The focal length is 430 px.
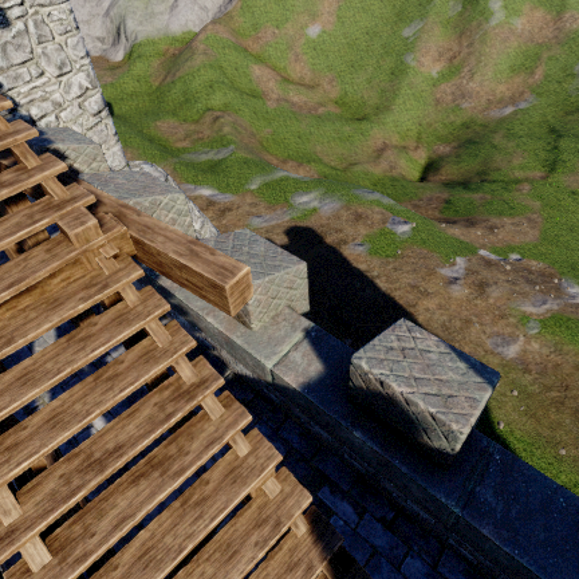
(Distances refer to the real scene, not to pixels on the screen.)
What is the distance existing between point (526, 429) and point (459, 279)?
8600 millimetres

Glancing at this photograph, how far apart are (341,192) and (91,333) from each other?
27596 mm

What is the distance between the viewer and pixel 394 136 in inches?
1692

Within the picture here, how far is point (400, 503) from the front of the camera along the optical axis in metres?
5.58

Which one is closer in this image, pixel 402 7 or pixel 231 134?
pixel 231 134

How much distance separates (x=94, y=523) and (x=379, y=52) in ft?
177

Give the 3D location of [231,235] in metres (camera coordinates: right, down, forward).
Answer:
(-0.92, -0.89, 6.79)

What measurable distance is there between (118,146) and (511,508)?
12.9 m

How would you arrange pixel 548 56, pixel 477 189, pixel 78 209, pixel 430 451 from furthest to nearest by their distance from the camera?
pixel 548 56, pixel 477 189, pixel 430 451, pixel 78 209

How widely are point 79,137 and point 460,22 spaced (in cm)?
5119

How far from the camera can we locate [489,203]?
32.8 m

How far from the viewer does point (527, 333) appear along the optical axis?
2089cm

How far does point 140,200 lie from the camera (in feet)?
24.0

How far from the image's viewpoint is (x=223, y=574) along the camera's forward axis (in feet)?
10.6

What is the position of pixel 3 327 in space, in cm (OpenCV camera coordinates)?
(-217, 27, 337)

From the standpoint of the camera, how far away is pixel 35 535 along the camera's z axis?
3007 mm

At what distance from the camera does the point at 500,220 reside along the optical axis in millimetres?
30680

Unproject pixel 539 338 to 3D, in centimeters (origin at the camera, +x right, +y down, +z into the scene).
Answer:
(1208, 227, 2065)

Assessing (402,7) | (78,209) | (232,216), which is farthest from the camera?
(402,7)

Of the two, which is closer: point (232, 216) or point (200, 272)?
point (200, 272)

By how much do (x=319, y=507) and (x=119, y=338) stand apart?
3736mm

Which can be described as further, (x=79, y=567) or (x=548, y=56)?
(x=548, y=56)

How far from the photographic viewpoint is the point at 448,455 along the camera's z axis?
15.1 ft
